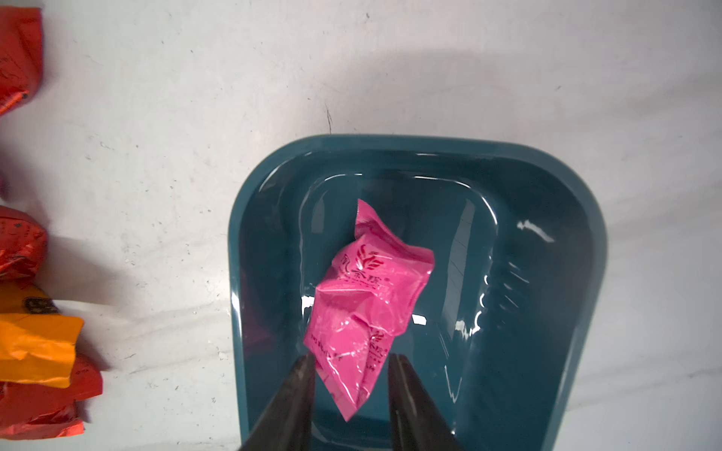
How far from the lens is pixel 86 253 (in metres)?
0.197

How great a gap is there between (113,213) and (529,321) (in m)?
0.285

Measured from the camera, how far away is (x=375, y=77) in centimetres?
15.0

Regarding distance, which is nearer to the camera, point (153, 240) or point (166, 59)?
point (166, 59)

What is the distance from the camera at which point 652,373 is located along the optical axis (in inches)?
6.96

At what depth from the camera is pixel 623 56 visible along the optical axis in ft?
0.445

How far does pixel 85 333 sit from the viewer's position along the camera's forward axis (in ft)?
0.710

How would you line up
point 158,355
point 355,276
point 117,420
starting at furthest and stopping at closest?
point 117,420, point 158,355, point 355,276

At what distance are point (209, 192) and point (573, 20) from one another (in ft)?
0.774

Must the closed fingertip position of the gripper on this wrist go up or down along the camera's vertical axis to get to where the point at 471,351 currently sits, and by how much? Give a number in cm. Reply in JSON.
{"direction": "down", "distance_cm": 3.5}

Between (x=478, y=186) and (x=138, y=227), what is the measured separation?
240 mm

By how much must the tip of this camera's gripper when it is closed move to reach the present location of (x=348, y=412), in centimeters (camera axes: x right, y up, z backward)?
(-0.3, -4.0, -3.7)

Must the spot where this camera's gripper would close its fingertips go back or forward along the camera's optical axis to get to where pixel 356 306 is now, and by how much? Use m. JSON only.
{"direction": "forward", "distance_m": 0.032}

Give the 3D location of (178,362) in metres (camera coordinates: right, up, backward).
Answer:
(-0.148, -0.109, -0.214)

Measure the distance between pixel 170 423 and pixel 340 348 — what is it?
22.1 cm

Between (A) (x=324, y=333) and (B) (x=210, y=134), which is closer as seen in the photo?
(A) (x=324, y=333)

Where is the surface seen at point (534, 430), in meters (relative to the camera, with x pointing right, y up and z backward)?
(0.095, -0.100, -0.132)

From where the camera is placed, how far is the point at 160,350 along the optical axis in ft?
0.699

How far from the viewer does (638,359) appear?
0.175m

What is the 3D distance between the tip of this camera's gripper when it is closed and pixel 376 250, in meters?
0.051

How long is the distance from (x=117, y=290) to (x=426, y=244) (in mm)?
244

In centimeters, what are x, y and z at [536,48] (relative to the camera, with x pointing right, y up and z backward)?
(10.0, 9.1, -13.9)

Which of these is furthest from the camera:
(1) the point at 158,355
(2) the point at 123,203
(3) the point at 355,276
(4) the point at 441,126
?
(1) the point at 158,355

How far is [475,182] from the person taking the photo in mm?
153

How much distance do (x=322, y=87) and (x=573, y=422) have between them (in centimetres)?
29.0

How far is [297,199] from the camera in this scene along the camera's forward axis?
16.5 cm
